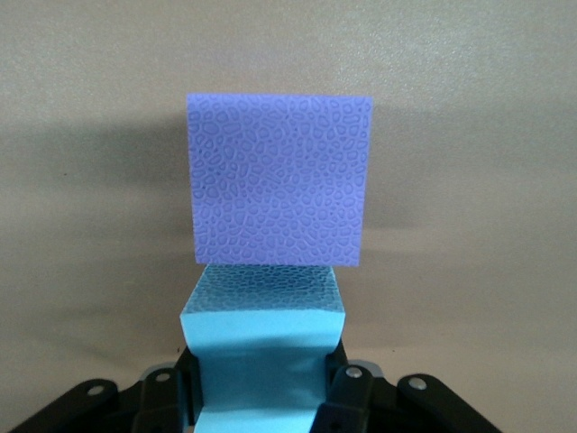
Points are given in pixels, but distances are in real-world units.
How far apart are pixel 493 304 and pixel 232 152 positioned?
0.179 metres

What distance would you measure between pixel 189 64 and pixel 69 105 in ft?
0.207

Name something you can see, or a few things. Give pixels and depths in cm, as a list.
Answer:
- purple block (277, 180): 11.6 cm
- blue block (263, 317): 12.5 cm

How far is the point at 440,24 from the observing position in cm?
15.8

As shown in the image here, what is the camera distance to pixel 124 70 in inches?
6.46

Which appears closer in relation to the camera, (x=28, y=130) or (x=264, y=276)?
(x=264, y=276)

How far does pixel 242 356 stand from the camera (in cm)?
13.0

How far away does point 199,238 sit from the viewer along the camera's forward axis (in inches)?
4.79

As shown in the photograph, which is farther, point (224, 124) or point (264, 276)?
point (264, 276)

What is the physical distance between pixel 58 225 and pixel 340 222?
158mm

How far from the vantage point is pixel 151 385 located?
0.111m

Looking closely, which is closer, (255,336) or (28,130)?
(255,336)

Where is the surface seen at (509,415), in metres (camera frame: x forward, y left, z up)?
(0.228, -0.144, -0.130)

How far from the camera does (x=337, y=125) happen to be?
110 mm

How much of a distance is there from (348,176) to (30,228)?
0.583 ft

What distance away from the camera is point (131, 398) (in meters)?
0.112

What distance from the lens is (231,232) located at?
12.1 cm

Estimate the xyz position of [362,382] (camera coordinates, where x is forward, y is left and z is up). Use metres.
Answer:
(0.111, -0.023, -0.053)
